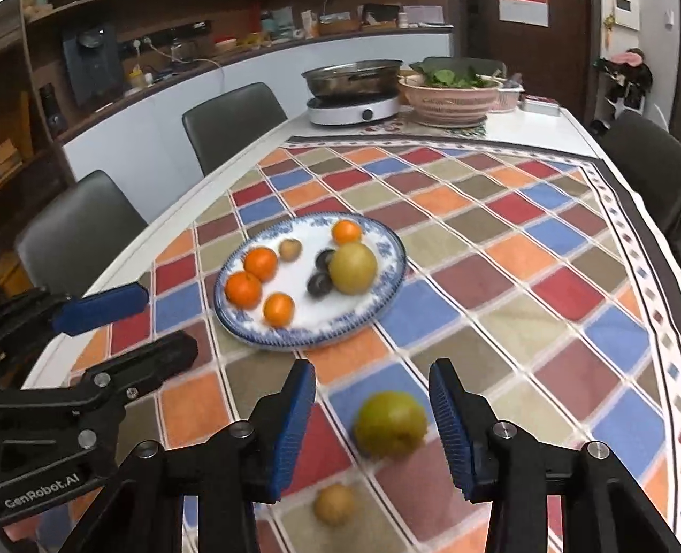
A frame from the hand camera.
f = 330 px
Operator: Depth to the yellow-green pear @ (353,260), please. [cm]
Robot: approximately 31.0 cm
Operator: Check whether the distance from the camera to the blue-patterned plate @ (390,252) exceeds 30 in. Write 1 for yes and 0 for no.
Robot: 0
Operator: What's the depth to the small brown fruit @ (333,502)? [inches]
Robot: approximately 6.7 in
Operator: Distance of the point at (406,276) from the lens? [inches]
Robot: approximately 13.4 in
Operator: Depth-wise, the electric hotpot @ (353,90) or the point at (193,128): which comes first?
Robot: the electric hotpot @ (353,90)
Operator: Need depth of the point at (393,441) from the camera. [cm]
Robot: approximately 18.7 cm
